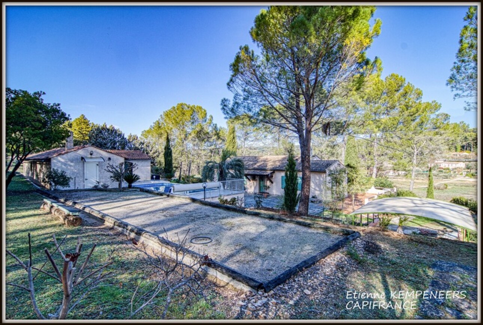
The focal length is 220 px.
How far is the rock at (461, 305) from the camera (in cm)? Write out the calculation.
Edges: (453, 299), (471, 309)
Physical size: about 29.8 cm
Apparent size = sqrt((471 - 453)^2 + (309 - 299)^2) = 21 px
Distance from the camera = focal length * physical size / apparent size = 220 * 29.8 / 21 = 312.2 cm
